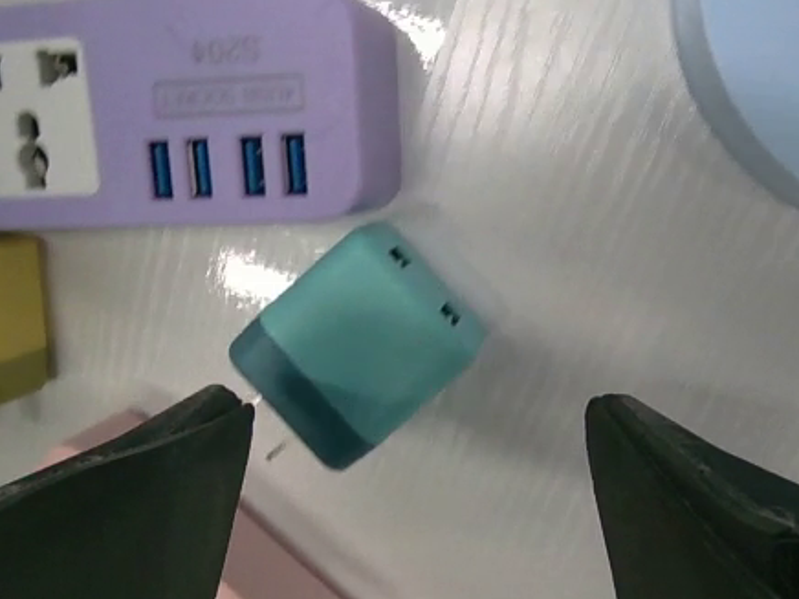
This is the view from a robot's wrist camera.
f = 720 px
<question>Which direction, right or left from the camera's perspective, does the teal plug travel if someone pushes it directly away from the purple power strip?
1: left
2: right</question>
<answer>2</answer>
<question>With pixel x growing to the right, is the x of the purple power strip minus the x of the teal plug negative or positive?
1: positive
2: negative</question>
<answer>2</answer>
